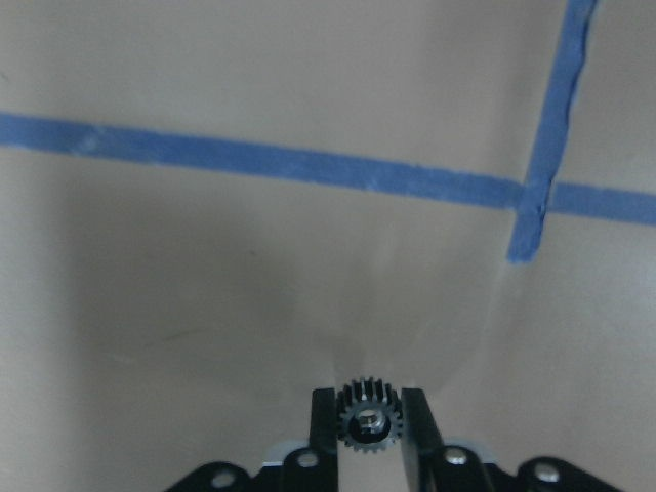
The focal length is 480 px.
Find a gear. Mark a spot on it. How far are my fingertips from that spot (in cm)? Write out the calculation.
Where the fingertips would meet: at (367, 418), depth ≈ 16.0 cm
Gear: at (370, 417), depth ≈ 14.3 cm
Forward = object depth − fingertip depth = 14.3 − 16.0 = -1.7 cm
Right of the fingertips ≈ 0.0 cm
Down from the fingertips ≈ -0.6 cm
Total distance = √(forward² + right² + down²) = √((-1.7)² + 0.0² + (-0.6)²) = 1.8 cm
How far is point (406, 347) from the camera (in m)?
0.189
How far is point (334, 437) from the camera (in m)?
0.125
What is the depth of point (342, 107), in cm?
16.7
